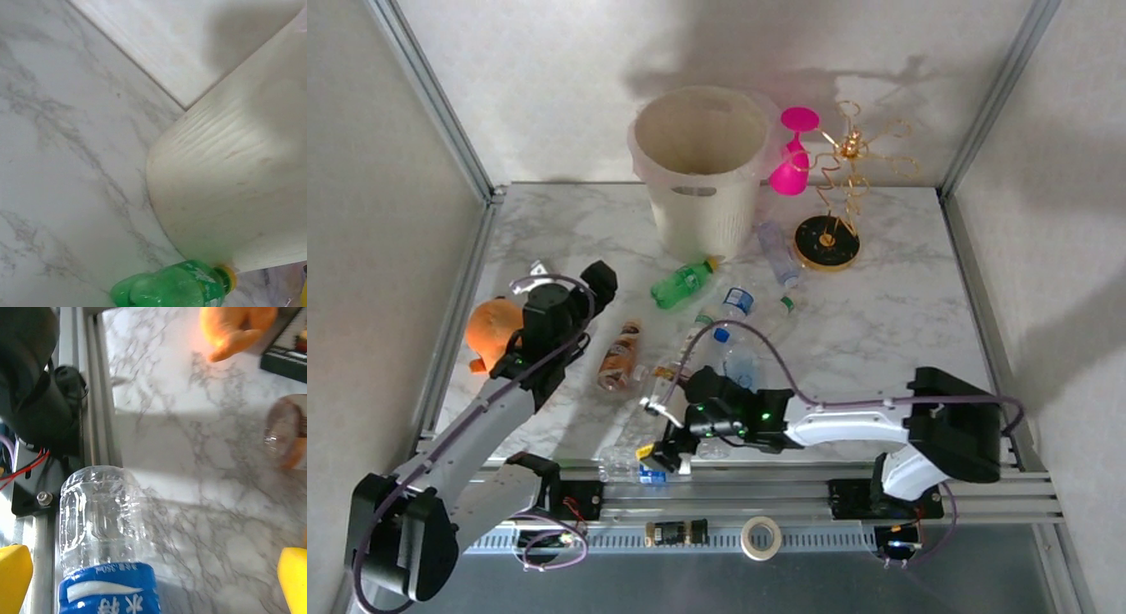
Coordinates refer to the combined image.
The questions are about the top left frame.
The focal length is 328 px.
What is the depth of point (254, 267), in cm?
37.9
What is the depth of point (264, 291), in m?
0.48
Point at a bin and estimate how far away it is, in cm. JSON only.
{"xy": [268, 179], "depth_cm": 28.7}
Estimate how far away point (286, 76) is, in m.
0.27
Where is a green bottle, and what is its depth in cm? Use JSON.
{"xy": [170, 303], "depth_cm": 27.4}
